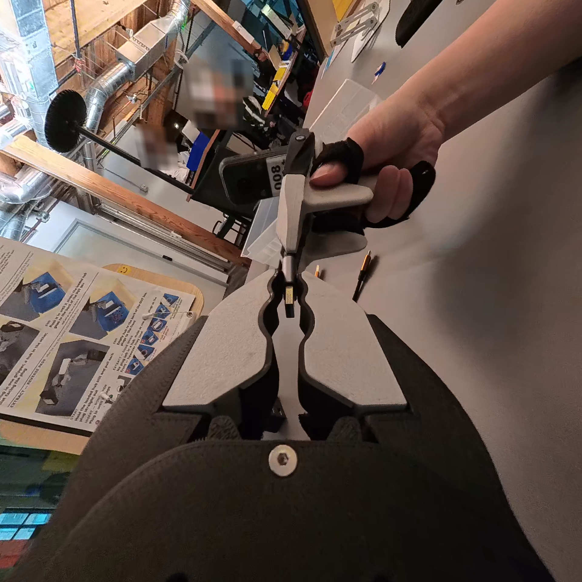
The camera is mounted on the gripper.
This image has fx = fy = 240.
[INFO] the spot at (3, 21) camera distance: 182 cm
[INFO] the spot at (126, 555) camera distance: 4 cm
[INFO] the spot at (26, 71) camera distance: 206 cm
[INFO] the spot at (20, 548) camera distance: 308 cm
